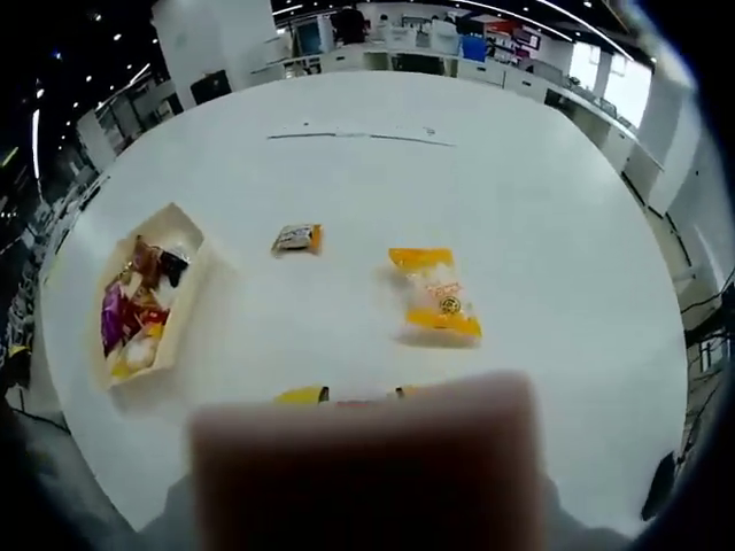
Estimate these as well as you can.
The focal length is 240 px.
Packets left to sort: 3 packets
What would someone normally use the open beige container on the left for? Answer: Holding small items
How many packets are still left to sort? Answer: There are 3 packets left to sort.
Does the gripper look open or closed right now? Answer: It's hard to tell
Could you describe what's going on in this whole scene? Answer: A fisheye view looks across a large white table in a bright office-like room. An open beige container of colourful wrapped items sits on the left, with a couple of separate packets lying further right. A dark, blurry shape blocks the bottom of the view, and desks and ceiling lights can be seen in the background.
need distance the surface at x=426, y=308 to the surface at x=517, y=281
In inches, please. Roughly is fine. Answer: Estimated: 3 inches.
Figure out whether the surface at x=368, y=378 or the surface at x=411, y=251 is nearer the camera. Answer: The surface at x=368, y=378, it seems.
